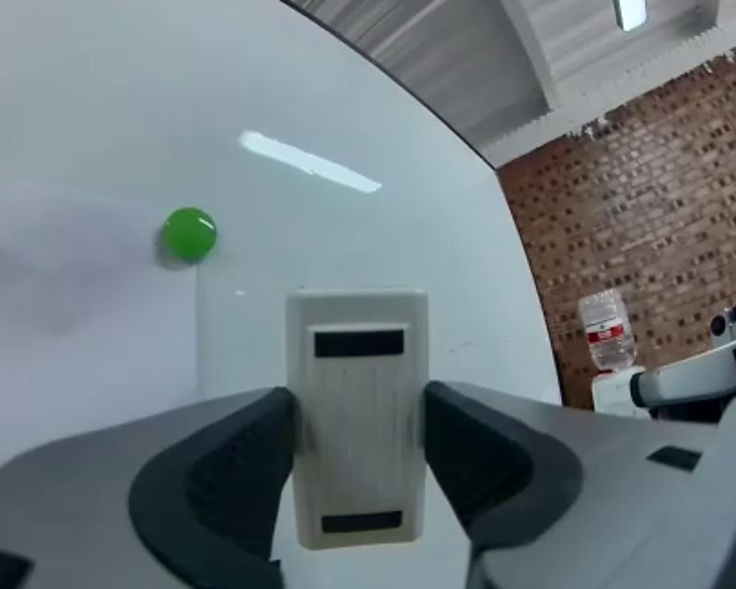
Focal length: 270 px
Looking through the camera, the spot at pixel (504, 355) is about 465 millimeters away.
Looking through the camera, the eraser @ (358, 419) is about 100 millimeters away.
Looking through the camera, the spot at pixel (511, 55) is about 1420 millimeters away.
Looking through the camera, the spot at pixel (573, 95) is about 1609 millimeters away.
Looking through the camera, the spot at pixel (377, 175) is about 339 millimeters away.
